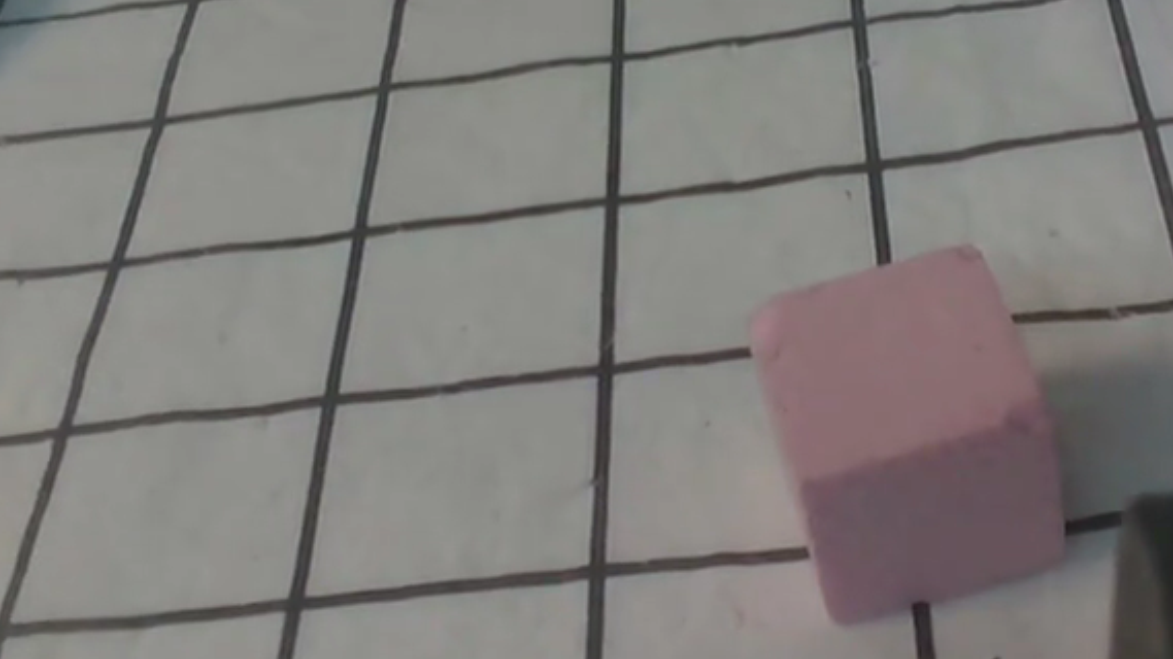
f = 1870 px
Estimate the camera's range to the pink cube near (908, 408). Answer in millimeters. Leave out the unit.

249

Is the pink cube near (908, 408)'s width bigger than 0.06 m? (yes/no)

no

